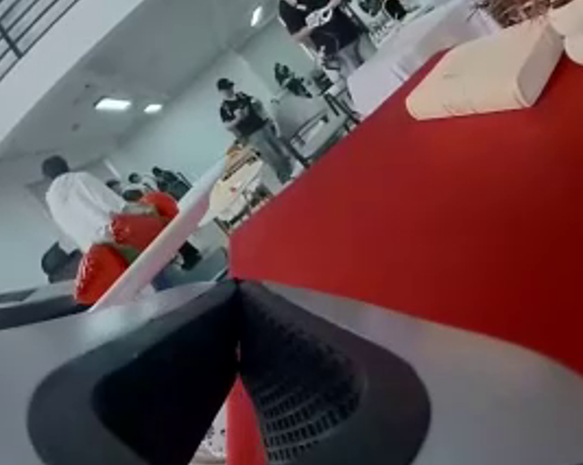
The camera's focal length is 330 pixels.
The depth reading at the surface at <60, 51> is two hundred twenty-four centimetres.
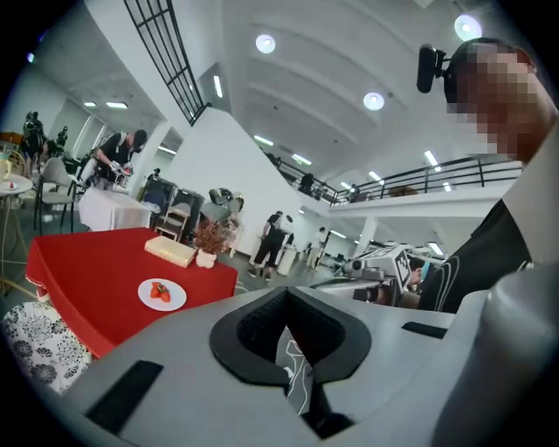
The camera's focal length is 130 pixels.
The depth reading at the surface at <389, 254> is eighteen centimetres.
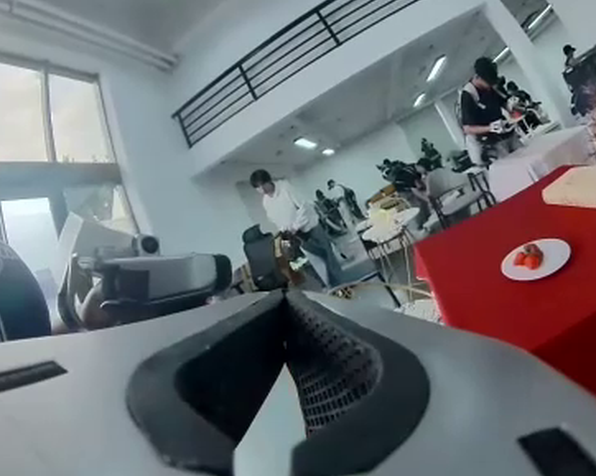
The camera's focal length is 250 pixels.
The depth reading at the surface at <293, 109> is three hundred five centimetres.
